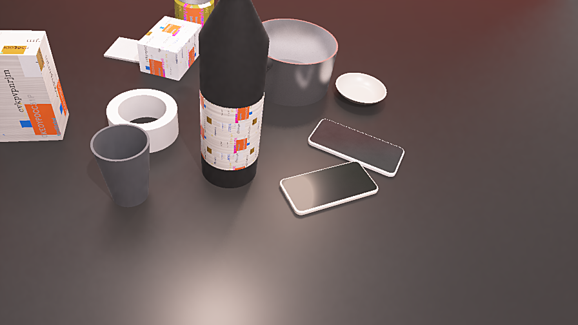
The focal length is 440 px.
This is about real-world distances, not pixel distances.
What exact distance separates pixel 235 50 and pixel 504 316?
48.5cm

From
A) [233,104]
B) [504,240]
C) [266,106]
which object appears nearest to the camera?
[233,104]

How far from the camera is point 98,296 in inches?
21.04

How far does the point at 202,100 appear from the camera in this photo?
59.3cm

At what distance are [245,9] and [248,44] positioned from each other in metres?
0.039

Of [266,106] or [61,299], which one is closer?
[61,299]

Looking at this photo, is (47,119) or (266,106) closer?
(47,119)

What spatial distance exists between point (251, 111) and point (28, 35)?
34.6cm

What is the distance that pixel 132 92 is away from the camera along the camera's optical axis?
745 millimetres

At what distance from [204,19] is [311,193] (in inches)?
19.55

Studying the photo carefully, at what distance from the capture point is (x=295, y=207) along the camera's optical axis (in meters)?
0.661

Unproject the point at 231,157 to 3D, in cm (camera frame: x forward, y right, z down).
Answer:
(63.7, -8.3, -0.7)

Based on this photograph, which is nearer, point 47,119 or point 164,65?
point 47,119

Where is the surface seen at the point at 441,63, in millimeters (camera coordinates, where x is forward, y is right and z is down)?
(1040, 358, -233)

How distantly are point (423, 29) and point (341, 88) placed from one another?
1.317ft

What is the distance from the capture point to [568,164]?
0.827 meters

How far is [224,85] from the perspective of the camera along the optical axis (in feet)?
1.807

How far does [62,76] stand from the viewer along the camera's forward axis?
2.728 feet

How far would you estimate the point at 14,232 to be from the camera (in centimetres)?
58.3

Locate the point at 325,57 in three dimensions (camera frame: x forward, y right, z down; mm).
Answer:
(911, 75, -216)

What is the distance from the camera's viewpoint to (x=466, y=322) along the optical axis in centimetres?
56.9

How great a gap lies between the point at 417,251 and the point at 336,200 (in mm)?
140

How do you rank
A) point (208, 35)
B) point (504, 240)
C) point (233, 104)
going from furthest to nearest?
point (504, 240)
point (233, 104)
point (208, 35)
